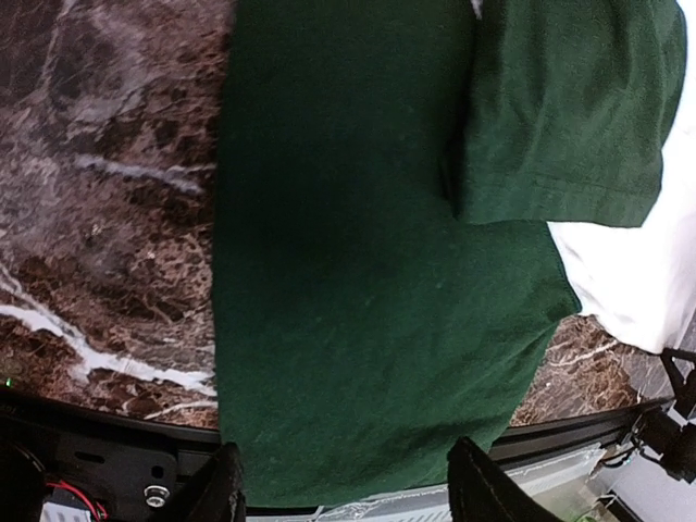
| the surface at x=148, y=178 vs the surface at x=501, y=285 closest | The surface at x=148, y=178 |
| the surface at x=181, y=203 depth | 12.0 cm |
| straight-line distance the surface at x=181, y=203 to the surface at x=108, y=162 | 3.0 cm |
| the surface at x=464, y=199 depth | 13.6 cm |
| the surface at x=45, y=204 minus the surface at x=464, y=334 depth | -8.1 cm |
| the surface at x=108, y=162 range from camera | 10.6 cm |
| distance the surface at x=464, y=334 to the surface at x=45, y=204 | 19.6 cm |
